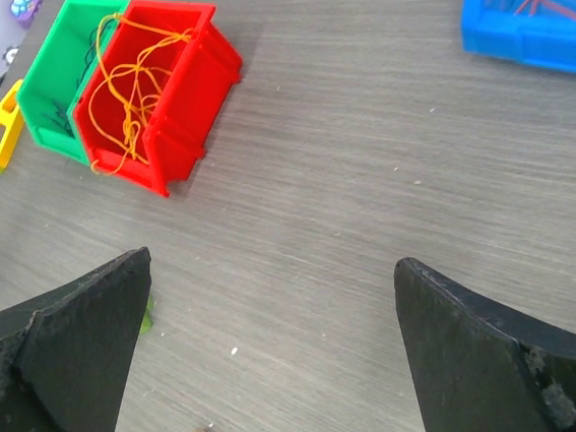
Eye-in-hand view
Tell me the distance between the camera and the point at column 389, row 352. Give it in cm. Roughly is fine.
Approx. 32cm
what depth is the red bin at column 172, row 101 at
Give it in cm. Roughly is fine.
Approx. 40cm
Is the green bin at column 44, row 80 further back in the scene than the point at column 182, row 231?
Yes
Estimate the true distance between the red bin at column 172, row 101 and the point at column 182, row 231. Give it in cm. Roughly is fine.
Approx. 13cm
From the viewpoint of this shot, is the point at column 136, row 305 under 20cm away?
Yes
